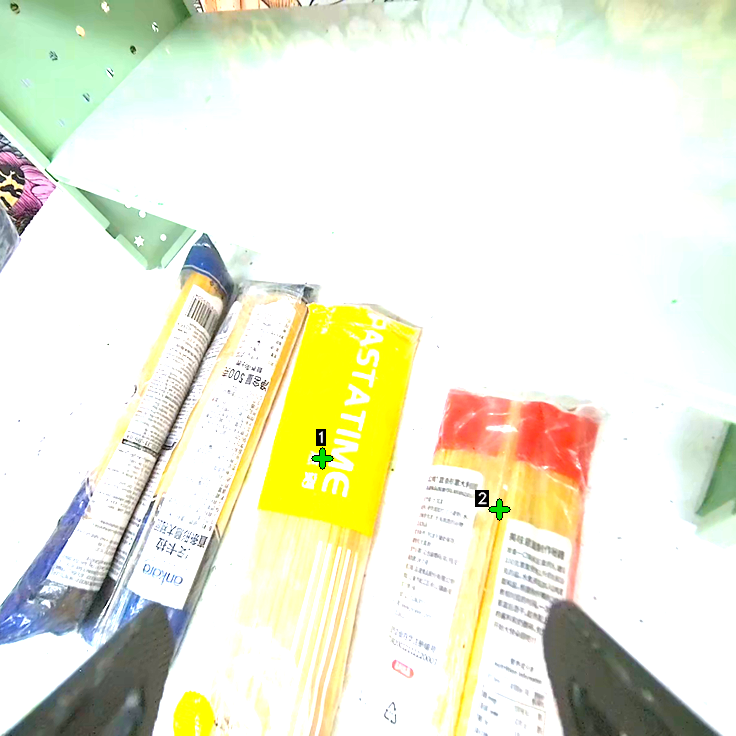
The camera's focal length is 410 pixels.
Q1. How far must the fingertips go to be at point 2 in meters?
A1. about 0.138 m

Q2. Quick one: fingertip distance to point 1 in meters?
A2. about 0.161 m

